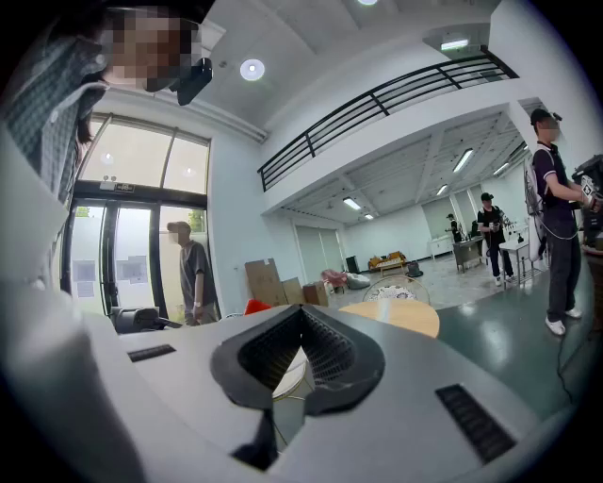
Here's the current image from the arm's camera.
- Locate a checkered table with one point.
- I can't see the checkered table here.
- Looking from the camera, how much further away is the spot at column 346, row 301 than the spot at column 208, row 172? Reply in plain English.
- About 83 cm further away.
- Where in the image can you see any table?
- column 404, row 316
